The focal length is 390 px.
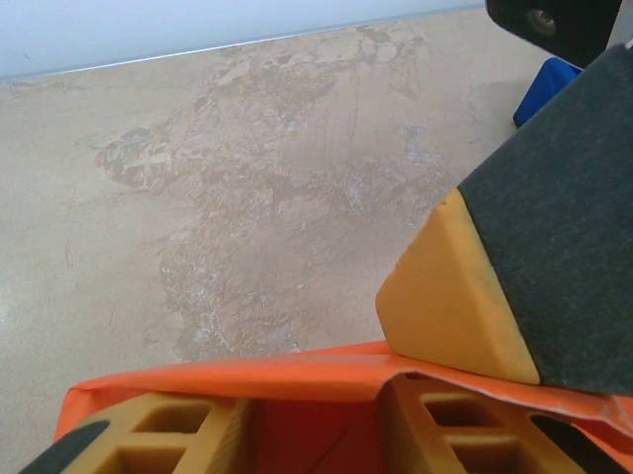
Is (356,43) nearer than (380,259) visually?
No

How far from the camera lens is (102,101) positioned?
0.364 metres

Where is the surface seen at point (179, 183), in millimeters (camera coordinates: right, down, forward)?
(-107, -41, 310)

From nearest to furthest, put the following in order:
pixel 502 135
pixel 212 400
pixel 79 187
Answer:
pixel 212 400
pixel 79 187
pixel 502 135

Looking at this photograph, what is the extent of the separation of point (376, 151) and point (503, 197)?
0.931ft

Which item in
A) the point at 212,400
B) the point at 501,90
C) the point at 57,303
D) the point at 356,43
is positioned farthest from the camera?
the point at 356,43

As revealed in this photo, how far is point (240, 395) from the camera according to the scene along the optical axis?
7.3 centimetres

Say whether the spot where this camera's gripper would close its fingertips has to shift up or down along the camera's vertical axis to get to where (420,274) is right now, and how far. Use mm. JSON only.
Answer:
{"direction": "up", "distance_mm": 27}

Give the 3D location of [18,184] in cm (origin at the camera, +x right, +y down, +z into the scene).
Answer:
(-23.6, -4.0, 30.6)

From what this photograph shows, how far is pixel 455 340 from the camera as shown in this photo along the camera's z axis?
0.066 m

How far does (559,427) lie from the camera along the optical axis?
6.0cm

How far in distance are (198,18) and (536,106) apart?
39.9cm

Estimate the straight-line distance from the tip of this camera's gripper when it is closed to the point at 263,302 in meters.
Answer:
0.166

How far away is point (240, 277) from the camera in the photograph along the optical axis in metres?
0.265

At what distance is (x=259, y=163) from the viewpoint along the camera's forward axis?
0.324 m

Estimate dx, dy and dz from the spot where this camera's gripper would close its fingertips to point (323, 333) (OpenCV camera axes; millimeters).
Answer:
(6, 29, 151)

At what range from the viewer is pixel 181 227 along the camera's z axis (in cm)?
28.6

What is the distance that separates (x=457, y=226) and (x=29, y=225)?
0.323m

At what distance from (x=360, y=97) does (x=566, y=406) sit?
0.358 meters

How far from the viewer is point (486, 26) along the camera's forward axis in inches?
17.86

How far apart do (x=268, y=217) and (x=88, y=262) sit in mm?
130

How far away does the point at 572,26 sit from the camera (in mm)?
112

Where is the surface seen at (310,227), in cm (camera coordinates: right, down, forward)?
(-0.2, -0.5, 28.9)

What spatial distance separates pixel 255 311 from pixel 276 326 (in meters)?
0.017

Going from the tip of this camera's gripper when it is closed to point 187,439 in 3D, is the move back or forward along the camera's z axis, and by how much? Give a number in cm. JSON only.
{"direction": "back", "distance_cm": 3.4}

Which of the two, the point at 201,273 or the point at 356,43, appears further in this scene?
the point at 356,43

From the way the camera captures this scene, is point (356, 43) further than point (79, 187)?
Yes
